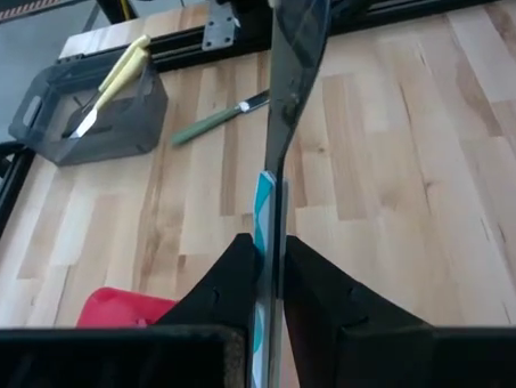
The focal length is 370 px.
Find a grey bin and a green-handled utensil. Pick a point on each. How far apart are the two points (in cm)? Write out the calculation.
Grey bin: at (123, 135), depth: about 48.5 cm
Green-handled utensil: at (258, 102), depth: about 50.6 cm
Gap in the image plane: about 18.4 cm
Depth gap = 50.6 - 48.5 = 2.1 cm
Total distance = sqrt(gap in the image plane^2 + depth gap^2) = sqrt(18.4^2 + 2.1^2) = 18.5 cm
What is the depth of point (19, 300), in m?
0.436
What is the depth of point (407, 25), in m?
0.508
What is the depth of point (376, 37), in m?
0.513
